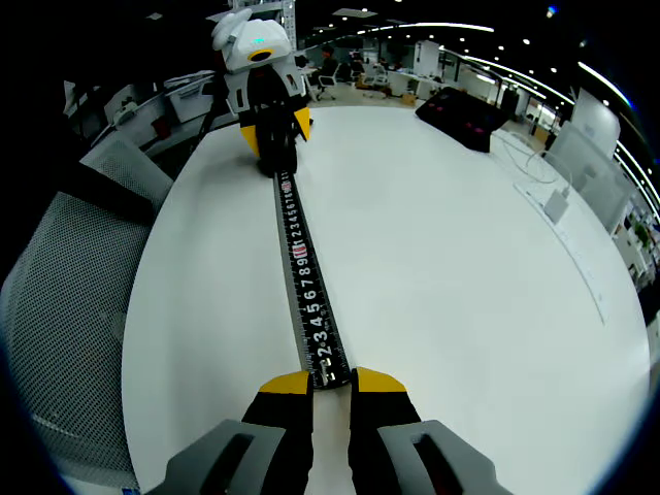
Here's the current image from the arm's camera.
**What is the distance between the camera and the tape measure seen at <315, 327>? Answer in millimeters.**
Depth: 139 millimeters.

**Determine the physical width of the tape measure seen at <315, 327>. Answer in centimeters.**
About 2.7 centimeters across.

